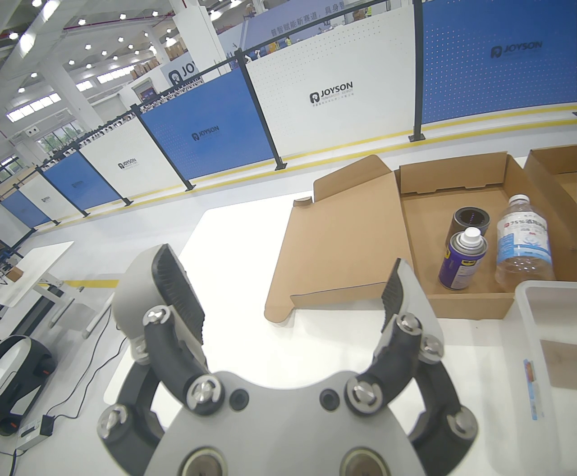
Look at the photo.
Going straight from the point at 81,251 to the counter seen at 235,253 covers 4.0 metres.
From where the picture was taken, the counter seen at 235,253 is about 0.6 metres away.
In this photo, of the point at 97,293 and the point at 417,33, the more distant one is the point at 97,293.
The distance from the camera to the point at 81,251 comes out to 3.2 metres.
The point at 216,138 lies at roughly 2.6 metres from the camera.
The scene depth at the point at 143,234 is 2.8 metres.
